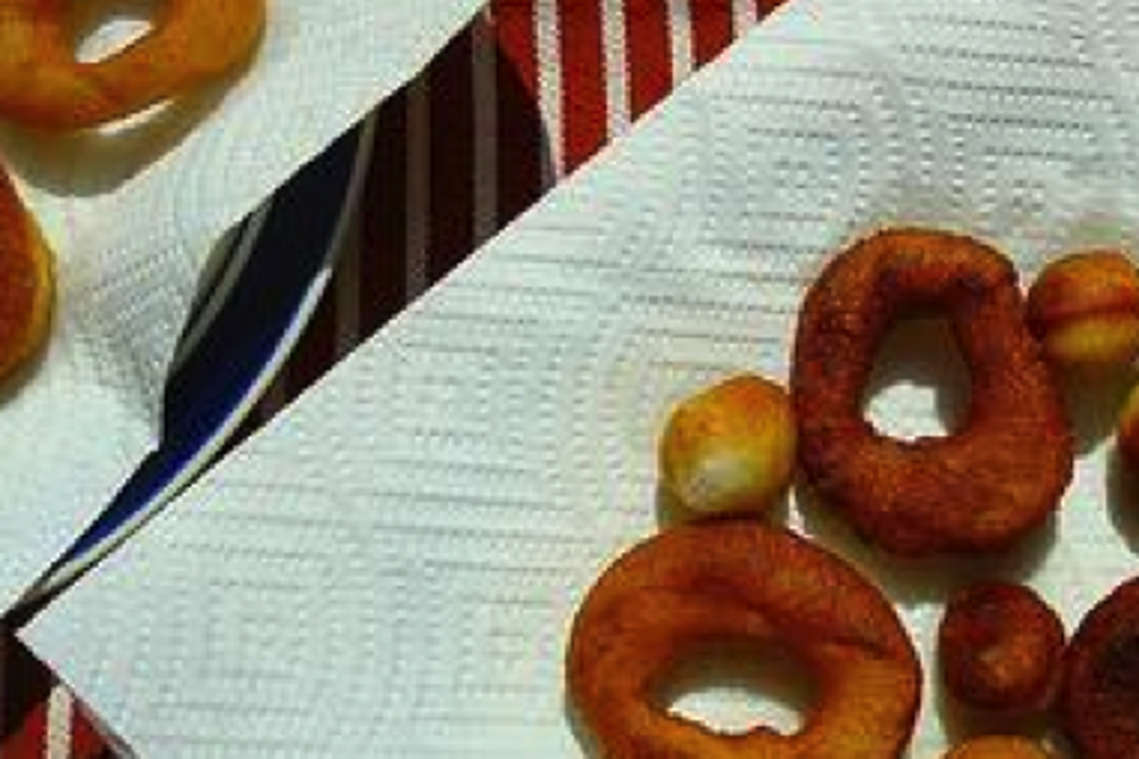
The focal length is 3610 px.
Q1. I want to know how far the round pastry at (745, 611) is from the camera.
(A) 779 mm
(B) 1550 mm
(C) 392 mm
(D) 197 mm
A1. A

